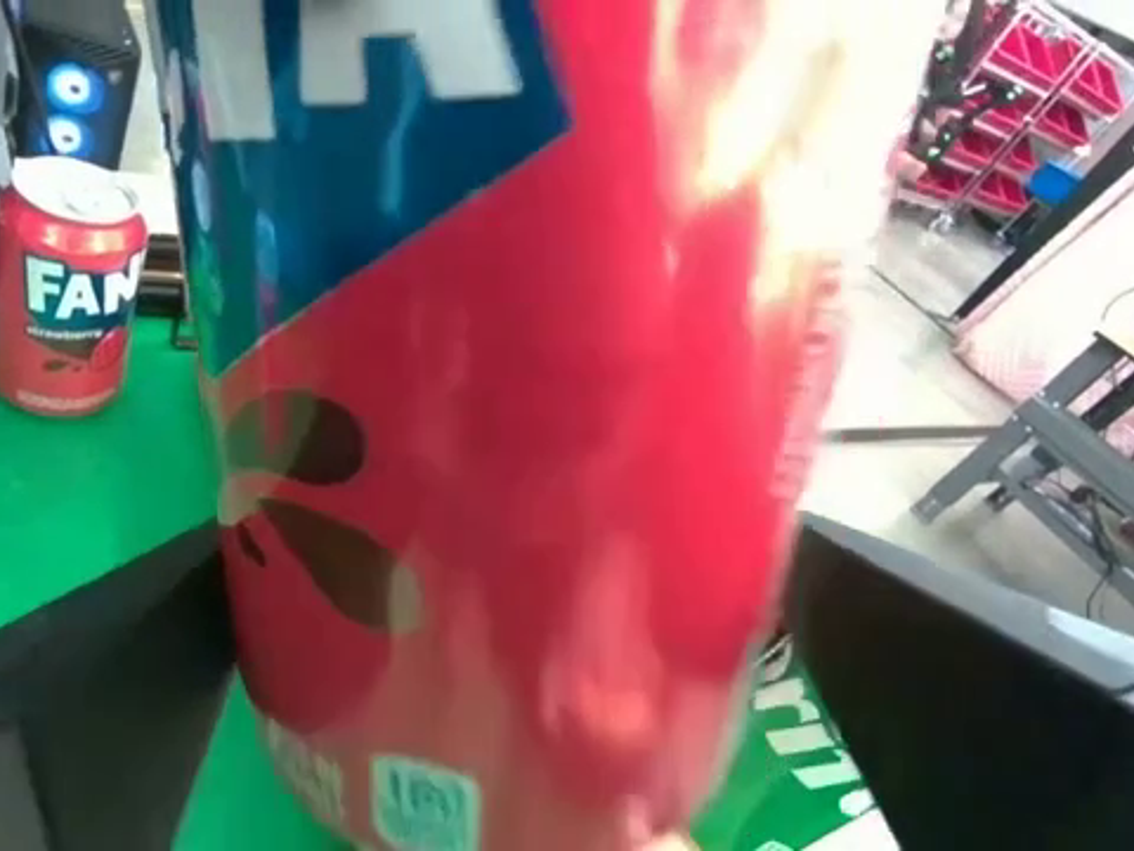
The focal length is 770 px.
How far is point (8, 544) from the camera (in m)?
0.341
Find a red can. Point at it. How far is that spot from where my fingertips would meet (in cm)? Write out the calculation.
Where the fingertips would meet: at (533, 550), depth: about 10.9 cm
Red can: at (72, 232), depth: about 33.8 cm
Forward = object depth - fingertip depth = 33.8 - 10.9 = 22.9 cm
Right of the fingertips: about -18.1 cm
Down from the fingertips: about -10.0 cm
Total distance = sqrt(forward^2 + right^2 + down^2) = sqrt(22.9^2 + (-18.1)^2 + (-10.0)^2) = 30.9 cm
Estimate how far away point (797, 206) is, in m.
0.061
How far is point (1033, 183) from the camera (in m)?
4.310
